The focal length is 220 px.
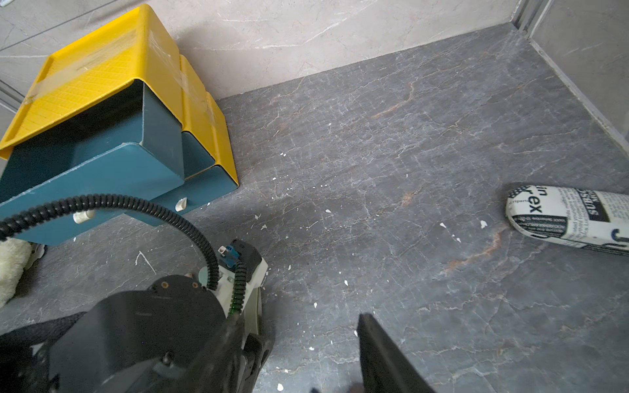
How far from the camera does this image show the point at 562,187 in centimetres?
26.7

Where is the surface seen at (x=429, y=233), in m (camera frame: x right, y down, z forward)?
(0.177, 0.047, 0.308)

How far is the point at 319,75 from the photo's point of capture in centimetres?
51.8

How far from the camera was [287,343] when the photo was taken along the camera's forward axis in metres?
0.291

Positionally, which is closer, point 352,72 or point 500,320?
point 500,320

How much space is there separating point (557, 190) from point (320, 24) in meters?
0.453

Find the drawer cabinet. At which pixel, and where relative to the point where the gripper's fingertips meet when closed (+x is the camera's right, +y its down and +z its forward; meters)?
(102, 68), offset (-0.246, -0.198, 0.174)

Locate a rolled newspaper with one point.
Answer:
(572, 217)

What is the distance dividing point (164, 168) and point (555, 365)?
1.458 ft

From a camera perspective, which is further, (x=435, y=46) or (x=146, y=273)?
(x=435, y=46)

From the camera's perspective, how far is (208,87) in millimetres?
560

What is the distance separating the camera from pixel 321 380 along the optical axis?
10.45 inches

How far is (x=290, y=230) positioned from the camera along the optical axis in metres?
0.362

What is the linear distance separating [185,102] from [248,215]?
19.2 cm

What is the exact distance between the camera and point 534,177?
1.010 feet

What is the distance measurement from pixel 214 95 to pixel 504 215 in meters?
0.637

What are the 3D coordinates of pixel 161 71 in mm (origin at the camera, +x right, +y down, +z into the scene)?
(-185, -153, 288)

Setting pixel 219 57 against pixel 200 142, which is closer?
pixel 200 142

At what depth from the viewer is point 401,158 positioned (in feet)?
1.214
